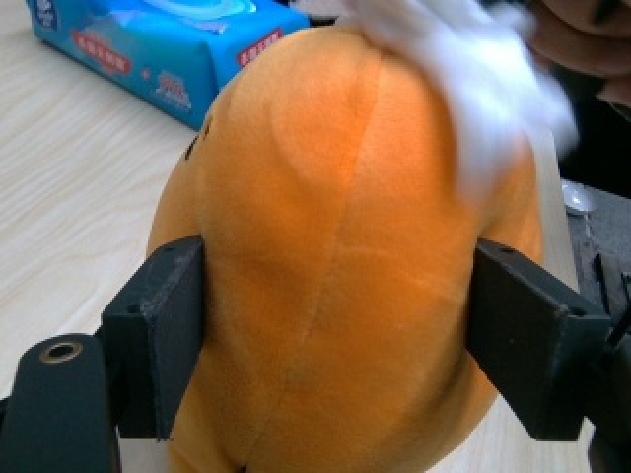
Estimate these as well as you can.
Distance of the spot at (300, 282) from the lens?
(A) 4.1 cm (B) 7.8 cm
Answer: B
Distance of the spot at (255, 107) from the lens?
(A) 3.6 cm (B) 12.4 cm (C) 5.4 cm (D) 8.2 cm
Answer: D
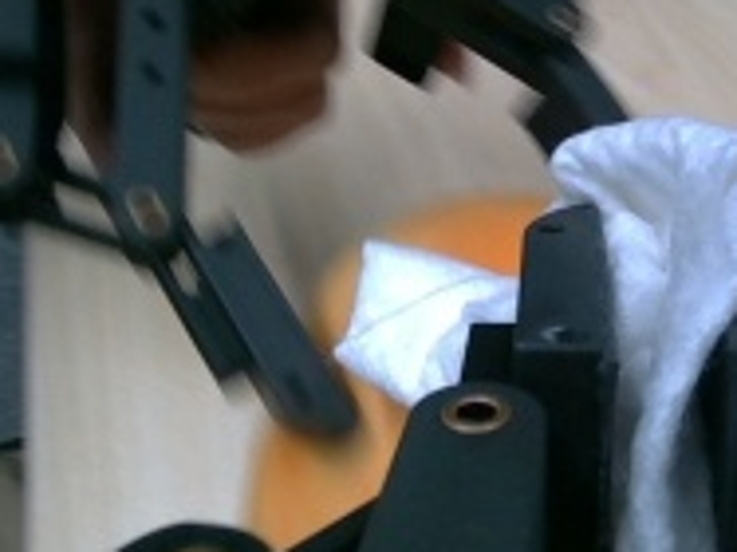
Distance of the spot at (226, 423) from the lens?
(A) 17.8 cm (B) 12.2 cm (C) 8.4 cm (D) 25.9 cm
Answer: D
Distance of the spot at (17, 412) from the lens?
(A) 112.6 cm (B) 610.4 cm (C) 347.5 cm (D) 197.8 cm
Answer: A
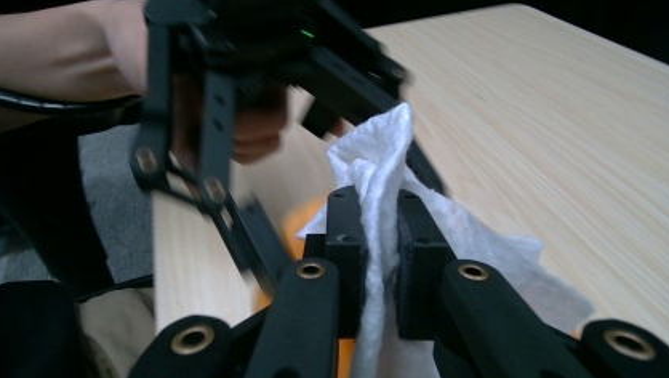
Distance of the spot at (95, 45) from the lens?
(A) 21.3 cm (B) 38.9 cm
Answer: A
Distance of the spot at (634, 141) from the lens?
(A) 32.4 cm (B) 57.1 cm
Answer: A
